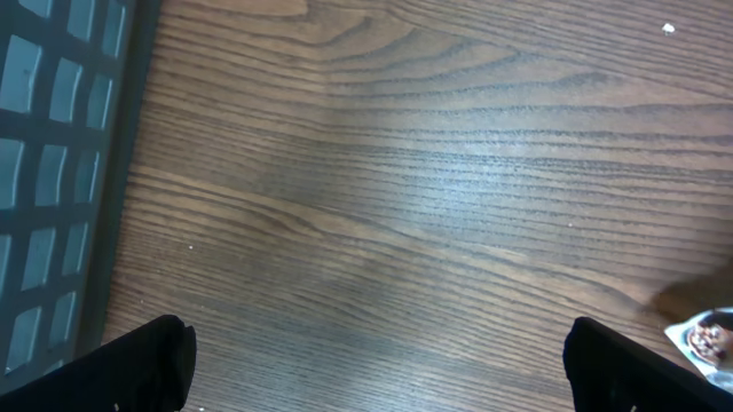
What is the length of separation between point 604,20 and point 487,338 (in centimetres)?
20.9

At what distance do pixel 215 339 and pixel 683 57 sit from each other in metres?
0.34

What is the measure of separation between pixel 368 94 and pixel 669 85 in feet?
0.61

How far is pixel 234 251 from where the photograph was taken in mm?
234

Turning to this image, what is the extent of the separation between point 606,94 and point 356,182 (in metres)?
0.16

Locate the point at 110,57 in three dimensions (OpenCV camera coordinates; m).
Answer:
(-0.126, -0.073, 0.179)

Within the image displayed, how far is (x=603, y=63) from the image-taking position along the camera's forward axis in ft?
0.74

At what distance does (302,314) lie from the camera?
0.770 ft

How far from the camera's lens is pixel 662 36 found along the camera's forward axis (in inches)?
8.84

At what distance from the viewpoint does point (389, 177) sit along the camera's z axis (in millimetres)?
231

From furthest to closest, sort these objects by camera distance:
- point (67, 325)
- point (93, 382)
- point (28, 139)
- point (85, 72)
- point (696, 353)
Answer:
point (696, 353) → point (67, 325) → point (85, 72) → point (28, 139) → point (93, 382)

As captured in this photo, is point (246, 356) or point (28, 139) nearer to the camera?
point (28, 139)

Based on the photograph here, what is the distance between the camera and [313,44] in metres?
0.23

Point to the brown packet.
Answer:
(704, 337)

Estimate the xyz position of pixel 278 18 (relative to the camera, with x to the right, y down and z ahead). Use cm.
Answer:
(-5.6, -11.7, 22.9)

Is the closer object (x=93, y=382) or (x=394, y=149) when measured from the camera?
(x=93, y=382)

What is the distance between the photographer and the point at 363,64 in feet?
0.75

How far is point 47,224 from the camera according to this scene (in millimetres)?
160
